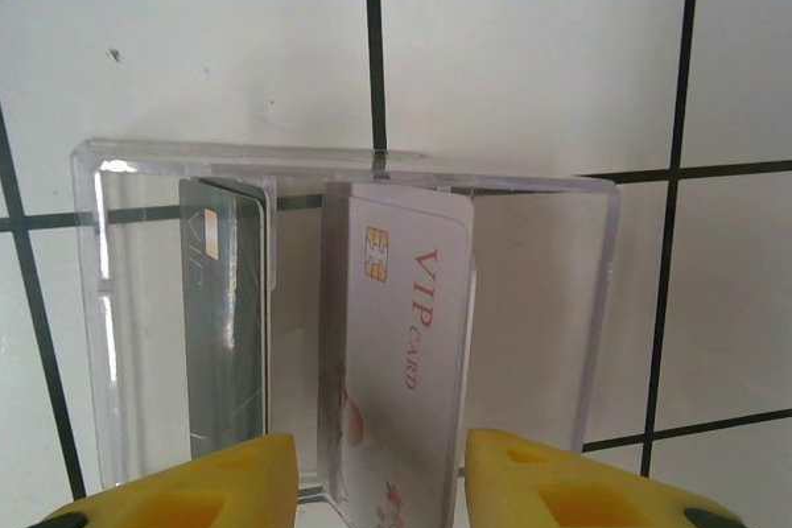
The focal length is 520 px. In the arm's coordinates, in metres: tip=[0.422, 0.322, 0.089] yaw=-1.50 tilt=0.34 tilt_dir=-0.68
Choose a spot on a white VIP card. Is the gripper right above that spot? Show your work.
White VIP card: at (404, 353)
Where the gripper would land: (342, 371)
Gap right in the picture ≈ 0.011 m
Gap up in the picture ≈ 0.012 m
Picture right, in the arm's axes = (cos(yaw), sin(yaw)) = (cos(-1.50), sin(-1.50)) = (0.071, -0.997)
Picture up, in the arm's axes = (-sin(yaw), cos(yaw)) = (0.997, 0.071)
Move = gap right × picture right + gap up × picture up = 0.011 × (0.071, -0.997) + 0.012 × (0.997, 0.071) = (0.013, -0.010) m
Goal = tip + move = (0.422, 0.322) + (0.013, -0.010) = (0.435, 0.312) m
Length of the move = √(0.013² + (-0.010)²) = 0.016 m
Lined up (within 0.02 m)? 0.016 < 0.02, so yes
